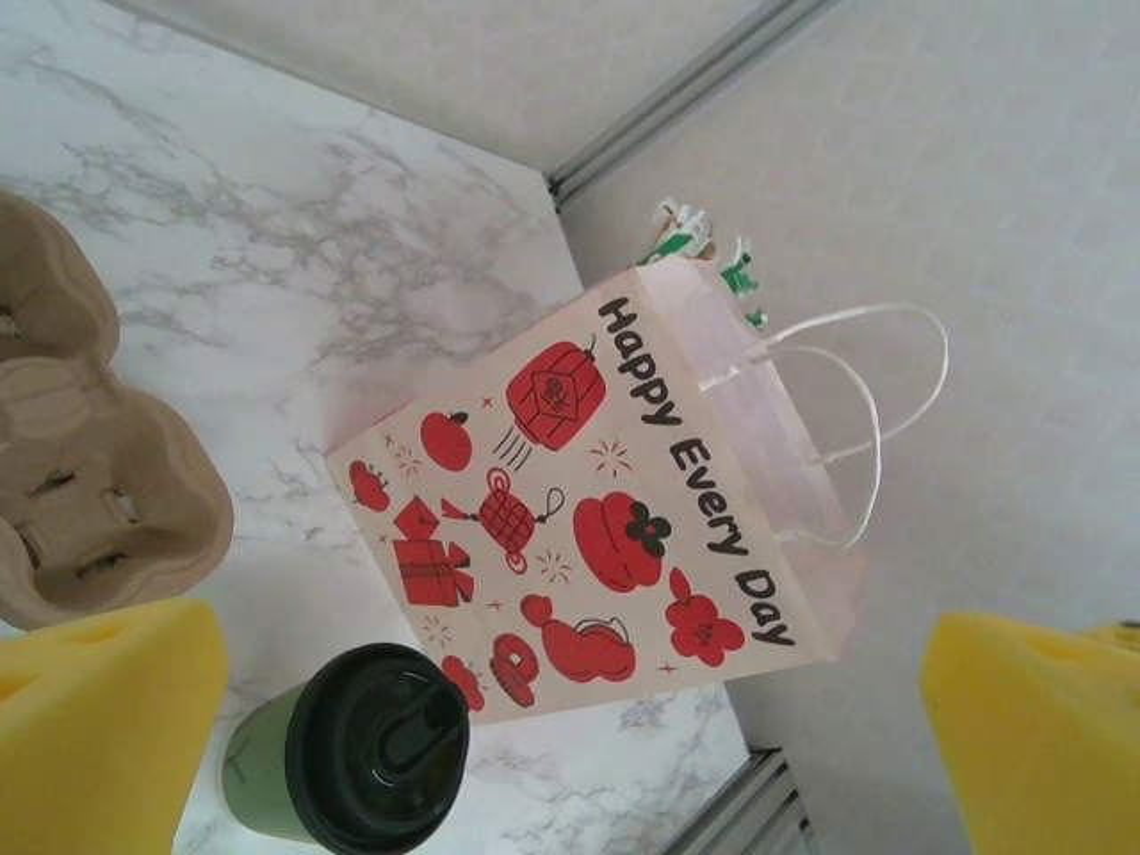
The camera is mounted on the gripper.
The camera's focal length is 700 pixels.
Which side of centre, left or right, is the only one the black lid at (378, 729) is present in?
left
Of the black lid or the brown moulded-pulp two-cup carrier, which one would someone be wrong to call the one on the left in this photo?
the black lid
